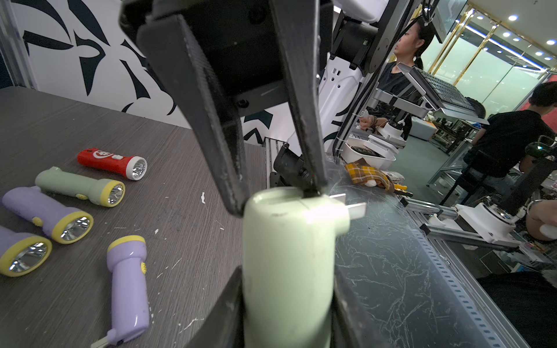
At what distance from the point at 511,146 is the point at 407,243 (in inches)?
78.21

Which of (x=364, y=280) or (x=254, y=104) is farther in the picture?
(x=364, y=280)

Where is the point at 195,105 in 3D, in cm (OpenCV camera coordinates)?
(-3.3, -2.2, 7.4)

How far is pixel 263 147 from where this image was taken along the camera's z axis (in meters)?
0.761

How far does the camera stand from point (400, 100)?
2.258 ft

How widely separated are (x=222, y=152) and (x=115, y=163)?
0.461 metres

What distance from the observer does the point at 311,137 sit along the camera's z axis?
0.225 feet

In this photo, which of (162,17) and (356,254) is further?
(356,254)

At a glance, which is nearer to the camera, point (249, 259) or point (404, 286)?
point (249, 259)

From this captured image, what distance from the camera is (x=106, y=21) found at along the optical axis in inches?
20.99

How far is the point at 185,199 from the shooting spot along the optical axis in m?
0.432

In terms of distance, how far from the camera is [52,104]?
0.527 metres

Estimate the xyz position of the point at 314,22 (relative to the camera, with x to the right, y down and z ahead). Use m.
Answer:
(0.011, -0.049, 0.071)

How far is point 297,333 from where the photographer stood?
0.061 m

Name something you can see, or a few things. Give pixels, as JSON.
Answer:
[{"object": "plug", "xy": [353, 209]}]

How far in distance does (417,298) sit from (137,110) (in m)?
0.948

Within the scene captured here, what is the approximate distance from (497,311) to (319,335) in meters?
0.698

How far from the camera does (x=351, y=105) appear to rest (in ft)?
2.416
